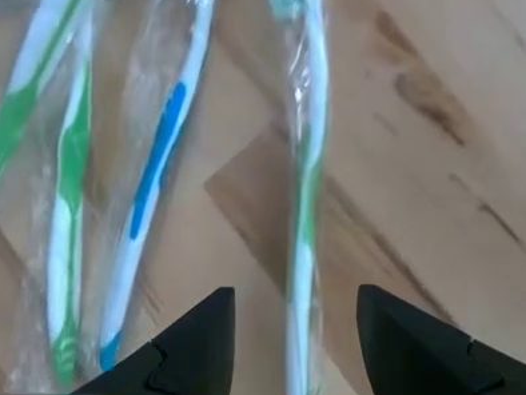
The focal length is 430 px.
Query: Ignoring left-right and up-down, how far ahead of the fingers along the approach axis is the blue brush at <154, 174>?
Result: 6.1 cm ahead.
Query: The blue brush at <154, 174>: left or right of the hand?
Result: I'm going with left.
